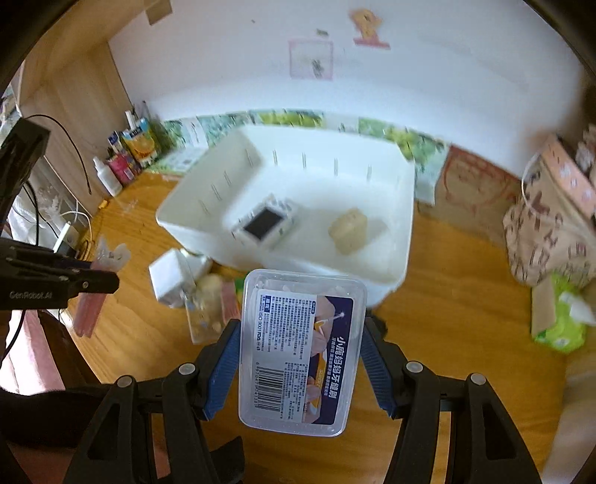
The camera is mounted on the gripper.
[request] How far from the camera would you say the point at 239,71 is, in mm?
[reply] The point at 239,71 sits about 298 mm away.
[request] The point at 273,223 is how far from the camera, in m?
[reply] Maybe 0.310 m.
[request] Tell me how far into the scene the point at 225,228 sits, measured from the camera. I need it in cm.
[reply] Around 34.8 cm.
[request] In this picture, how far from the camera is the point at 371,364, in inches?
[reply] About 3.6 in from the camera.
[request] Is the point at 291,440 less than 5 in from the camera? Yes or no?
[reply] no
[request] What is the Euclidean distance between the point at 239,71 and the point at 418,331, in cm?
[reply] approx 50.4 cm
